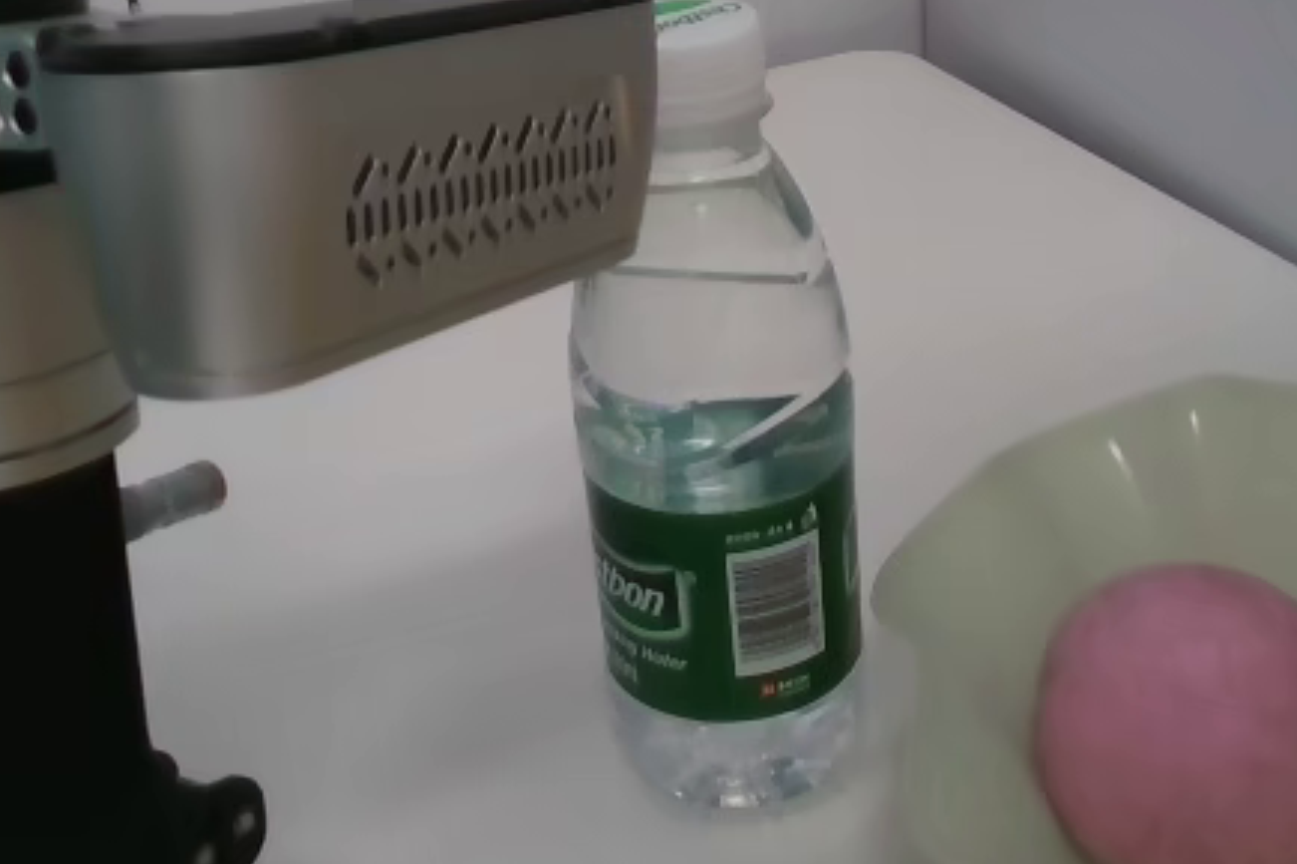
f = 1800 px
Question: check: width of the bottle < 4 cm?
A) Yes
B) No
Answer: B

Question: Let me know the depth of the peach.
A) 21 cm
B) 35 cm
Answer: B

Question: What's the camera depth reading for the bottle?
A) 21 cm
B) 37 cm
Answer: B

